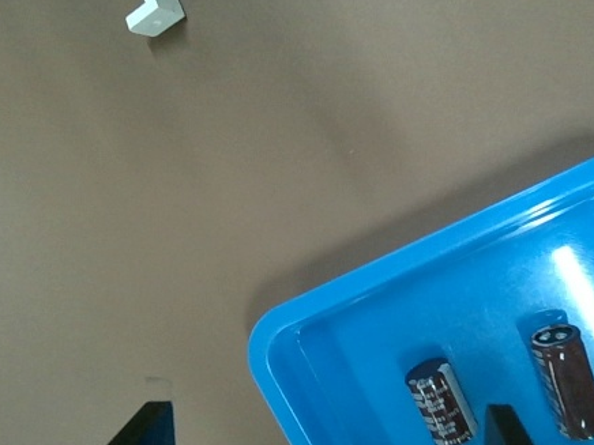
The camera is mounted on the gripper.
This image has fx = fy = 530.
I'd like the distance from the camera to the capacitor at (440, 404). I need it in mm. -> That's 307 mm.
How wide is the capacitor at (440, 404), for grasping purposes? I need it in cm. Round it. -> About 3 cm across.
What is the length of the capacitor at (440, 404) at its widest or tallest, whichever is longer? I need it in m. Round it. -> 0.05 m, roughly.
